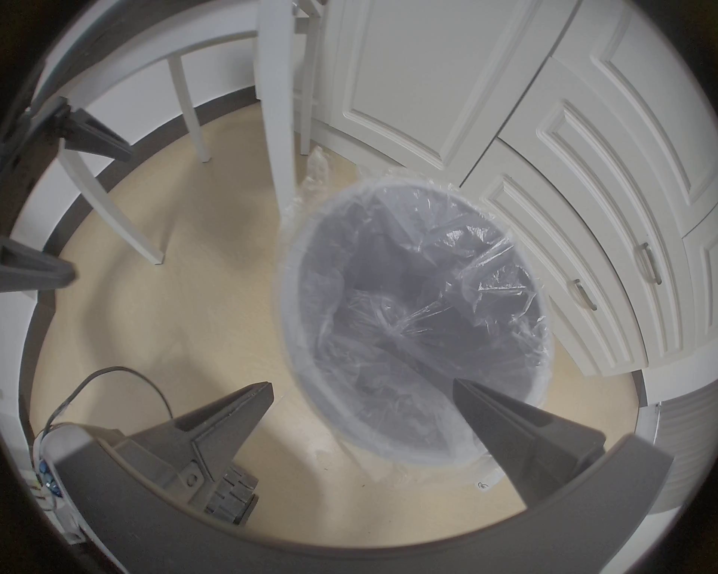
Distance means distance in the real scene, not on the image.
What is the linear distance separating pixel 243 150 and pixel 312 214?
0.614 meters

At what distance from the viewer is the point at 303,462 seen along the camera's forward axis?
24.5cm

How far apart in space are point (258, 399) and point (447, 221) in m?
0.206

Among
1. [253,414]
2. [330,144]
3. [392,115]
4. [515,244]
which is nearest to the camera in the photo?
[253,414]

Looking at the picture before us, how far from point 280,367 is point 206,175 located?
0.567 m

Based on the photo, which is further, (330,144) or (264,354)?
(330,144)

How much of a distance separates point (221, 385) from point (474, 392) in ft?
1.209

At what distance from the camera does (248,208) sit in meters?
0.403

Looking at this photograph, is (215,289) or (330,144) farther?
(330,144)

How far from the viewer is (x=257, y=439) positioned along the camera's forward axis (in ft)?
0.809

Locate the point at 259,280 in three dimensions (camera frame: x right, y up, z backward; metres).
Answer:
(-0.191, 0.013, -0.347)

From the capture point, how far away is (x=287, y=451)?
24.9 centimetres

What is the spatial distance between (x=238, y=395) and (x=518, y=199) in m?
0.493

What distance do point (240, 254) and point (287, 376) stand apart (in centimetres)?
25.9

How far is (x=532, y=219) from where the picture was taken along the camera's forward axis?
1.004 feet

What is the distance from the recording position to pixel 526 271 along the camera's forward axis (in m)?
0.154

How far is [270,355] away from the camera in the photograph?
0.998 ft

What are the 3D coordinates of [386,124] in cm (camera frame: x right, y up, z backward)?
(6.4, 38.2, -37.0)

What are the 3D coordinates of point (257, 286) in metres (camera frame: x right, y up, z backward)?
(-0.193, 0.002, -0.343)

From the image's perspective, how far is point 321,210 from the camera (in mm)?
138

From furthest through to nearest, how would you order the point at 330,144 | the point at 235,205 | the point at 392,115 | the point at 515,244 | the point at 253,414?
the point at 330,144
the point at 235,205
the point at 392,115
the point at 515,244
the point at 253,414

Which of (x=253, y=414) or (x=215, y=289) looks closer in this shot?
(x=253, y=414)

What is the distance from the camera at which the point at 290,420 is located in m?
0.270
